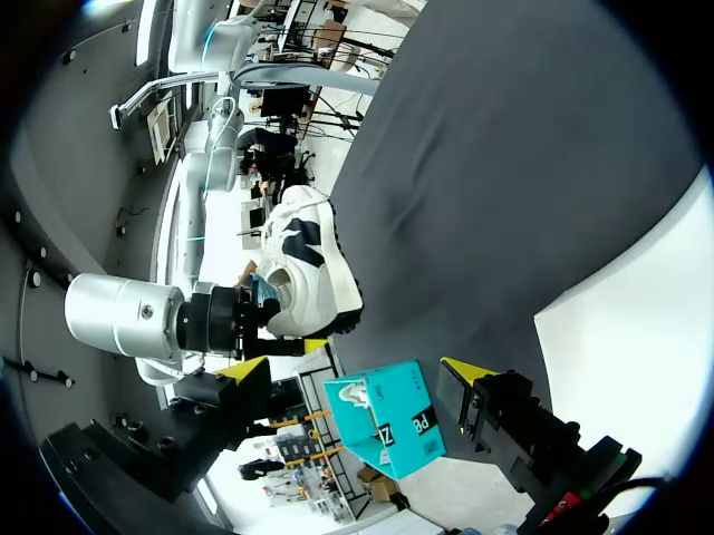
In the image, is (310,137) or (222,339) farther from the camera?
(310,137)

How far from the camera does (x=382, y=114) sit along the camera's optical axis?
1.763 feet

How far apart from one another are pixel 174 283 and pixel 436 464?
415.8 centimetres

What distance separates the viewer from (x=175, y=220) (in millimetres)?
3281

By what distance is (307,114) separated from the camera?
3.861 feet

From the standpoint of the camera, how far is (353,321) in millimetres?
312

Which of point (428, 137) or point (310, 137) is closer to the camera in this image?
point (428, 137)

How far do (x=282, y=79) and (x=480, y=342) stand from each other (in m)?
1.142

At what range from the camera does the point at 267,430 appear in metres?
1.662

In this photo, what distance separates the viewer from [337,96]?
2.319 meters

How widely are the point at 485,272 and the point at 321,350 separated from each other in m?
3.325

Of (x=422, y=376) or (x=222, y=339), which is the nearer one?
(x=222, y=339)

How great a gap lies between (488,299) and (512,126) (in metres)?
0.295

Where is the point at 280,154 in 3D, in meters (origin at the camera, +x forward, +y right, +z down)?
(3.848, -1.386, -2.223)

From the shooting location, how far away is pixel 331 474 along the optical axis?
6.971 ft

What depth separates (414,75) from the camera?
39.7 cm

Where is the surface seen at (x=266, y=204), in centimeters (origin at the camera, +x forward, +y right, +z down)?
(348.7, -142.5, -110.5)

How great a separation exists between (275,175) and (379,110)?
3198 mm

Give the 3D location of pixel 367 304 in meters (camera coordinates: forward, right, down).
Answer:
(0.757, 0.041, 0.102)

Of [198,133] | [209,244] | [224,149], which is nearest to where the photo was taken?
[224,149]

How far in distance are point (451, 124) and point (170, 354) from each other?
1.868 feet

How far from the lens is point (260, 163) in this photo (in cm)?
295.8

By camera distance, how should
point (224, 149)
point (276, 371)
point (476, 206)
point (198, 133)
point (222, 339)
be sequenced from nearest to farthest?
point (222, 339), point (476, 206), point (224, 149), point (276, 371), point (198, 133)
